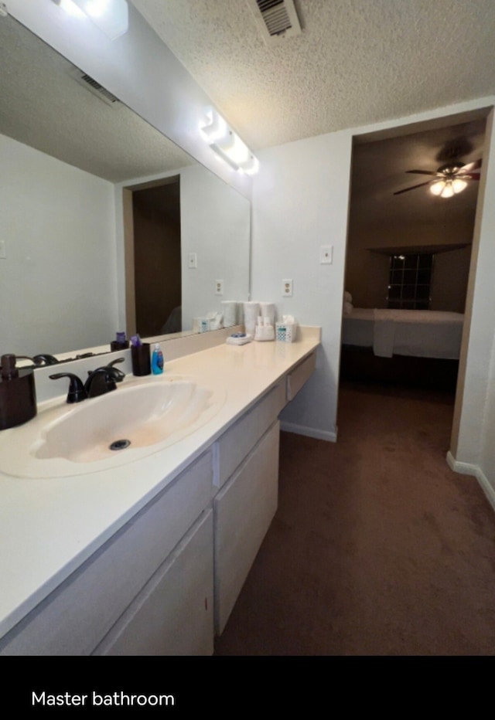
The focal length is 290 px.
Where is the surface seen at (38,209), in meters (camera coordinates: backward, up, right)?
(-0.81, 0.42, -0.59)

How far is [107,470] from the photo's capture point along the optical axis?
525mm

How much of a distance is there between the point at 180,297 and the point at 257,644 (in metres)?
1.40

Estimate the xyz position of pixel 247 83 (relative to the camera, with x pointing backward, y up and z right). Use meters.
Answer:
(-1.39, 1.34, 0.00)

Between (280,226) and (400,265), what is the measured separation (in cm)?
428

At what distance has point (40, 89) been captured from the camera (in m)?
0.83

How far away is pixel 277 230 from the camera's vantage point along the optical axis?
2023 millimetres

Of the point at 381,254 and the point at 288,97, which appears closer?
the point at 288,97

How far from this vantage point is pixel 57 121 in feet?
2.84

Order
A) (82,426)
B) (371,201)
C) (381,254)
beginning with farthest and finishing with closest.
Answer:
(381,254) > (371,201) > (82,426)

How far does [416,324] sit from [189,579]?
3.30m

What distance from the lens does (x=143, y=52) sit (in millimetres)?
1123

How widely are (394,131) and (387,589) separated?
2.32m

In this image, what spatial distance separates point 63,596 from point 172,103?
170 centimetres

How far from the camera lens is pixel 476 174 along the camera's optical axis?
2629 mm

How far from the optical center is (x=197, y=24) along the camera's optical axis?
1.11m

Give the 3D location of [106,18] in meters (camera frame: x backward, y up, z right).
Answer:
(-0.95, 1.13, -0.47)

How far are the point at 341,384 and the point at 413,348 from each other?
86 cm

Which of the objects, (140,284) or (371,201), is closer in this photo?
(140,284)

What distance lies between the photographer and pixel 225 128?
1.58 metres

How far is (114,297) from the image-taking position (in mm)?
1067

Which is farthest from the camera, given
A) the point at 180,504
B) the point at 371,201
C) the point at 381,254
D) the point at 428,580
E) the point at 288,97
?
the point at 381,254

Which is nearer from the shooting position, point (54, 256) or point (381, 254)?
point (54, 256)
